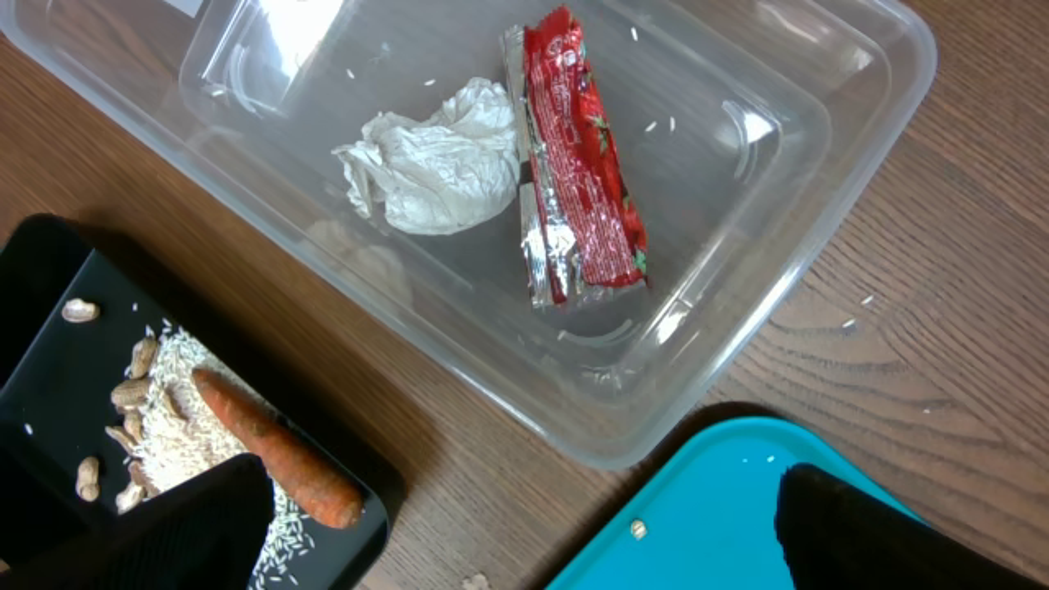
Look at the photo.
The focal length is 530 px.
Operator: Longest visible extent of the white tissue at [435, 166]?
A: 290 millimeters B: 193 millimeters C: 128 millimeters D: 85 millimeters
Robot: D
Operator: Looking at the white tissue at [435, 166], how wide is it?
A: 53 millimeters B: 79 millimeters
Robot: A
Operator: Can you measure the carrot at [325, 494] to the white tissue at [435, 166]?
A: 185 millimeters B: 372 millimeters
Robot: A
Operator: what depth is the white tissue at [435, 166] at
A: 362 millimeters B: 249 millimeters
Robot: B
